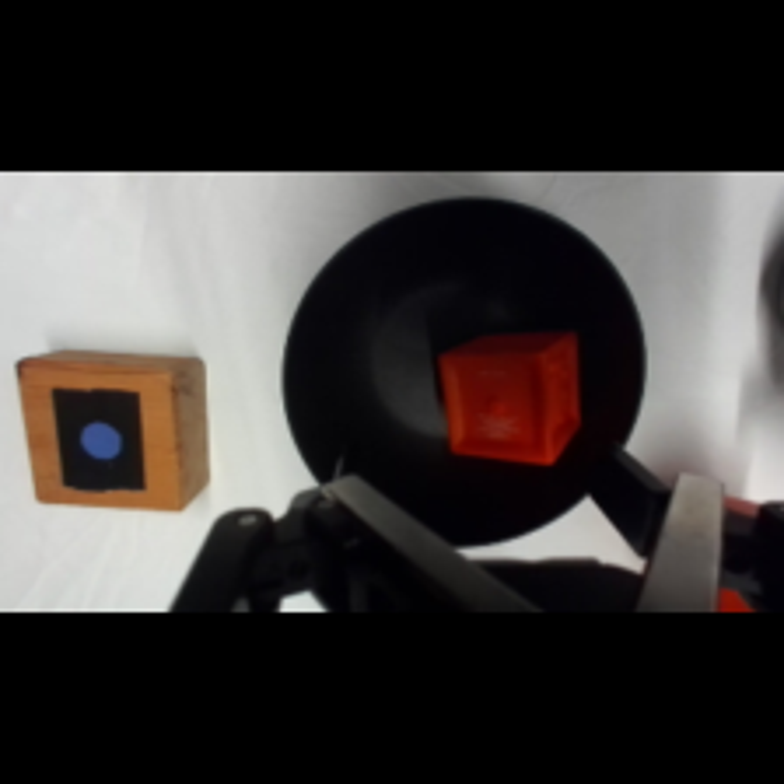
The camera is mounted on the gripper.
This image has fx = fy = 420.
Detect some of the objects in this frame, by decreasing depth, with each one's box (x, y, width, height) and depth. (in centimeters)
1. black bowl: [284, 200, 360, 346]; 25.9 cm
2. wooden block: [18, 350, 192, 161]; 24.0 cm
3. red cube: [438, 332, 143, 134]; 21.1 cm

